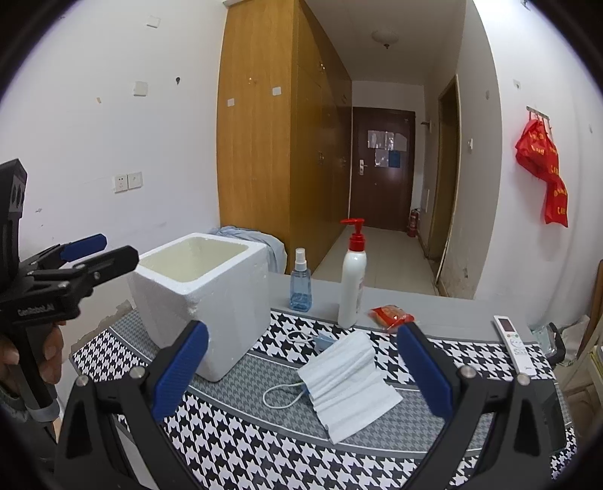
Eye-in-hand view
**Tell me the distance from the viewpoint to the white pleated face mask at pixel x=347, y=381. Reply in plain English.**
About 11.0 inches from the camera.

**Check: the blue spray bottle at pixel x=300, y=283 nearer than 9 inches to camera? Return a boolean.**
False

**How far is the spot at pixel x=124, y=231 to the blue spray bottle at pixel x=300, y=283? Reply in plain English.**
Roughly 41.4 inches.

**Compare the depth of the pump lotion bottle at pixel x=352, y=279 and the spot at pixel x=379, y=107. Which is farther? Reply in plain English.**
The spot at pixel x=379, y=107 sits farther back.

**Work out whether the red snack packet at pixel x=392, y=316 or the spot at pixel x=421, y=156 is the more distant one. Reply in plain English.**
the spot at pixel x=421, y=156

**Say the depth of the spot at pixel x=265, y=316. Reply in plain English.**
Maybe 15.5 inches.

